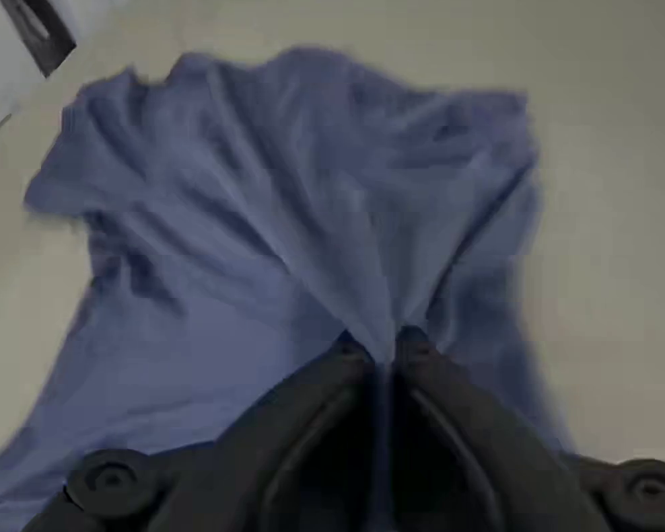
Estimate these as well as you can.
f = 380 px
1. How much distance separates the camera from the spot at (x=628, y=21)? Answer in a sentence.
The spot at (x=628, y=21) has a depth from the camera of 28.9 cm.
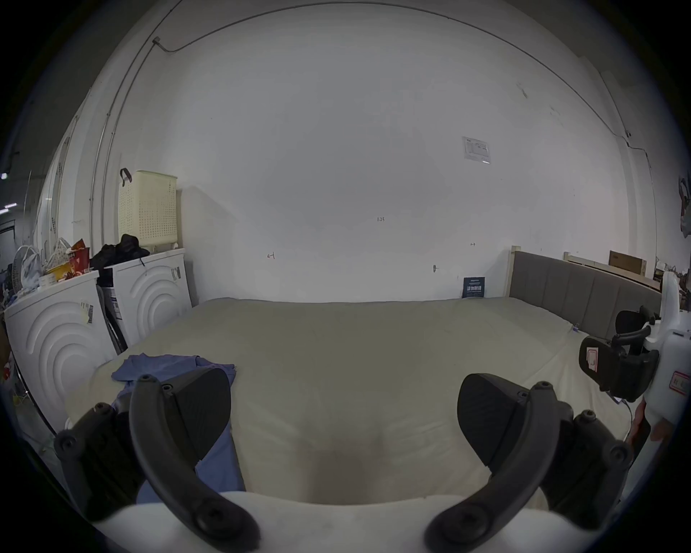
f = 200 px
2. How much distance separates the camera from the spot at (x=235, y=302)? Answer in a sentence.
The spot at (x=235, y=302) has a depth from the camera of 111.3 cm.
